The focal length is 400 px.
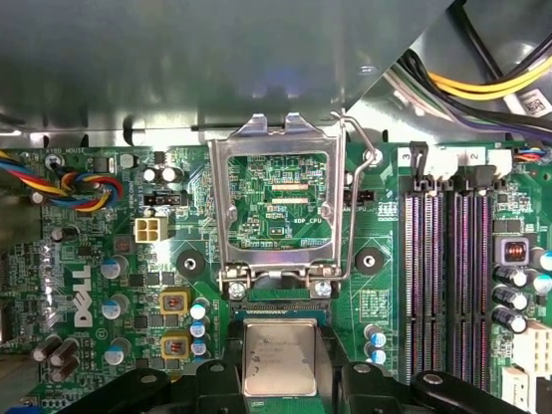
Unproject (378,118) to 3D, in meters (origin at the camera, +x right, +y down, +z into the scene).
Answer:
(0.045, -0.039, 0.175)

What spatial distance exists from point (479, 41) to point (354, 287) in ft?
0.389

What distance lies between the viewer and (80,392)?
16.4cm

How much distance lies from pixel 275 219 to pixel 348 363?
0.219 feet

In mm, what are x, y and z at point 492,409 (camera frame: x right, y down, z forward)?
(50, 47, 90)

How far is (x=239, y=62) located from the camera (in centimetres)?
9.0

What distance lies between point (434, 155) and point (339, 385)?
0.094 meters

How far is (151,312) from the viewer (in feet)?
0.541

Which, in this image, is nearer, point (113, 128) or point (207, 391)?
point (207, 391)

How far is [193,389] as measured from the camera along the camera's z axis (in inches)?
4.06

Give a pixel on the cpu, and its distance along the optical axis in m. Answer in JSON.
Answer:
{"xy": [279, 359], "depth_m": 0.157}

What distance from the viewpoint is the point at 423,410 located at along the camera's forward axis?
3.94 inches

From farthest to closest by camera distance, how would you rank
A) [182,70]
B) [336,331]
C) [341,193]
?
1. [336,331]
2. [341,193]
3. [182,70]

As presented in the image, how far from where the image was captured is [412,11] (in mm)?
67

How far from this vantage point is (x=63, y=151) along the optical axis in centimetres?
16.3

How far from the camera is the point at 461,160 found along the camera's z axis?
16.7cm

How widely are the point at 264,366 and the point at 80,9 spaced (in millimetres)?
136

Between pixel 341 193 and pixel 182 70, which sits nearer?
pixel 182 70
